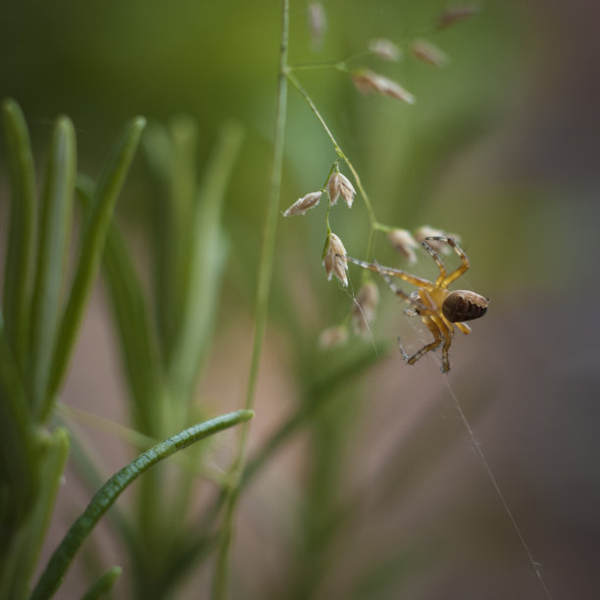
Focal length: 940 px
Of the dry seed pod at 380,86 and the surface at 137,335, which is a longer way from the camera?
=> the surface at 137,335
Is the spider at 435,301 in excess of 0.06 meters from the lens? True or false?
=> true
